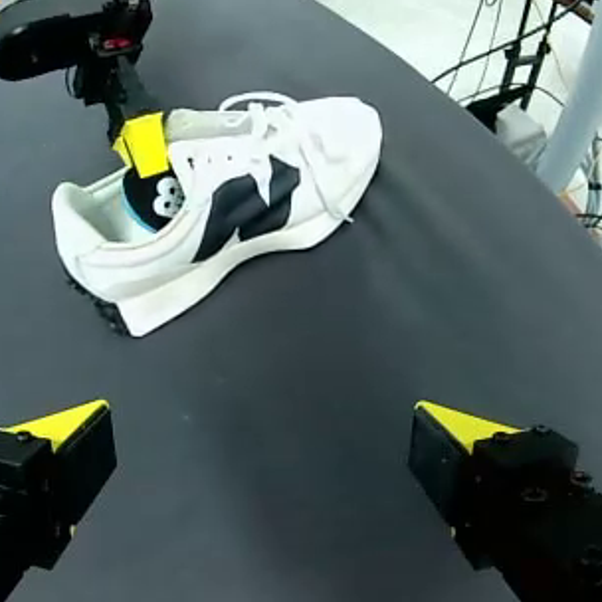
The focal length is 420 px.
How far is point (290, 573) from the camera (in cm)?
20.4
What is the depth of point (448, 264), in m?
0.314
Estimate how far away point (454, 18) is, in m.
2.075
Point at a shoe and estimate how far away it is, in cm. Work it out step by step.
Pixel: (274, 173)
Endpoints: (180, 112), (255, 256)
Span in pixels = √((255 - 180)² + (256 - 112)²) = 162 px
Actual span ≈ 12.2 cm
Distance from the camera = focal length × actual span / span in pixels = 420 × 12.2 / 162 = 31.6 cm
